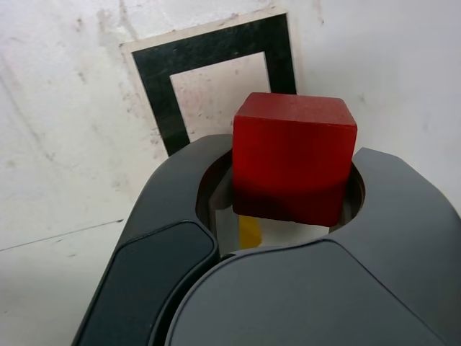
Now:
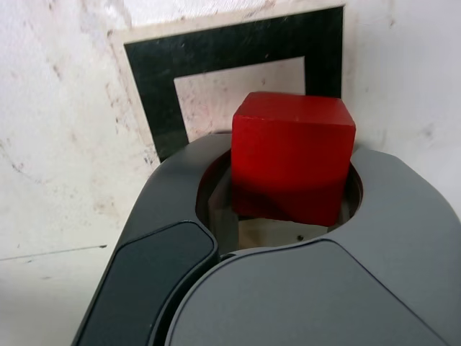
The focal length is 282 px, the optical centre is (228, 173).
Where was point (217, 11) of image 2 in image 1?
[198, 24]
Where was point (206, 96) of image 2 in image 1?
[195, 87]
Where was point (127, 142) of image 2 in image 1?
[137, 128]
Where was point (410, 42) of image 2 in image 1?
[337, 35]
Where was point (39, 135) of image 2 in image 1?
[67, 128]
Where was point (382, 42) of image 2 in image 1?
[317, 36]
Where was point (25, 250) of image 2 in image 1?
[55, 230]
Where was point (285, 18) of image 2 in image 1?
[247, 24]
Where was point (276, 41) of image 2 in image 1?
[242, 41]
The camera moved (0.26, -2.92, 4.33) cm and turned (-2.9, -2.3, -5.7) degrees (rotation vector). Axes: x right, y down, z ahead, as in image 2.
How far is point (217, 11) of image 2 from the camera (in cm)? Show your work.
Match in image 1: (198, 24)
Lens distortion: small
Corrected for the turn = (198, 24) rotated by (2.9, 2.3, 5.7) degrees = (225, 4)
Parallax in x = 225 - 217 = 8 px, too small to triangulate
Depth by eye ≈ 11.9 cm
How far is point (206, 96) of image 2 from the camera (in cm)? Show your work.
Match in image 1: (195, 87)
Lens distortion: small
Corrected for the turn = (195, 87) rotated by (2.9, 2.3, 5.7) degrees = (215, 69)
Parallax in y = 69 - 96 = -27 px
Pixels from centre = 69 - 173 = -104 px
Depth = (focal length * move down - pixels from centre * move ahead) / parallax = (282 * (-2.92) - (-104) * 4.33) / (-27) = (-823.44 - (-450.32)) / (-27) = -373.12 / (-27) = 13.8 cm
